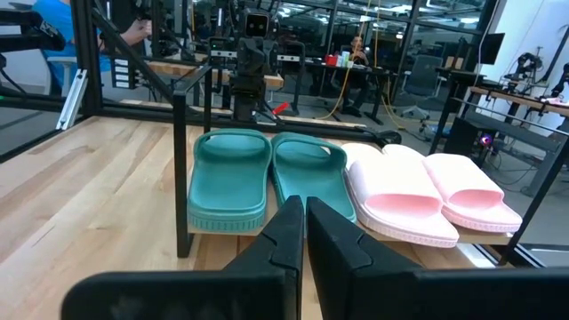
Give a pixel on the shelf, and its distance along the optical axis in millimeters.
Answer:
(181, 169), 259 millimeters

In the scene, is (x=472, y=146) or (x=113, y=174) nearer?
(x=113, y=174)

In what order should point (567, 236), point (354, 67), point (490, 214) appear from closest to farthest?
point (490, 214) → point (567, 236) → point (354, 67)

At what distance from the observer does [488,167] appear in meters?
3.219

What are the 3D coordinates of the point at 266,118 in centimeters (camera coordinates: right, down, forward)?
(-4.4, -10.8, 79.3)

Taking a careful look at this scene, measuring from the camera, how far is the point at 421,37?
4477 millimetres

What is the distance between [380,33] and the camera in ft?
14.782

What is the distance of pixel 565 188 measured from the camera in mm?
2903

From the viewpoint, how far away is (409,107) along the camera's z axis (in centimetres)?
503.3

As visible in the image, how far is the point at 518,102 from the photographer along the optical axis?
291.4cm

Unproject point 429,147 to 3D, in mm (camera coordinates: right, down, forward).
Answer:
(1926, -144, 3765)

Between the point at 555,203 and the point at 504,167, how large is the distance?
0.671 m

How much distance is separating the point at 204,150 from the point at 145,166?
0.564ft

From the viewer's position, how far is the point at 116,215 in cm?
36.7

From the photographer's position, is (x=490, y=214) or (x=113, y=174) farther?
(x=113, y=174)

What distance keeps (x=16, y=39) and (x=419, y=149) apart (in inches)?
147.00

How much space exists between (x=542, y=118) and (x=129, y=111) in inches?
146.86

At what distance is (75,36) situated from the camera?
62.4 centimetres
